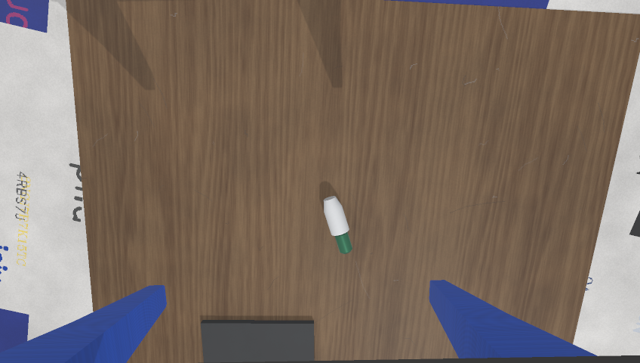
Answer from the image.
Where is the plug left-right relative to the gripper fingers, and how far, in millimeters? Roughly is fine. right: 19
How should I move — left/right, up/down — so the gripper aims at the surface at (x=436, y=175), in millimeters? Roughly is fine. right: 81, then up: 31
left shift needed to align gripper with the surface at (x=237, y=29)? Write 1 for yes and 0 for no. 1
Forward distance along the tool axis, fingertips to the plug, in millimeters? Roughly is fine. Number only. 74
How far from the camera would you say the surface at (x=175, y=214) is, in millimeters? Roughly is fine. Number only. 201
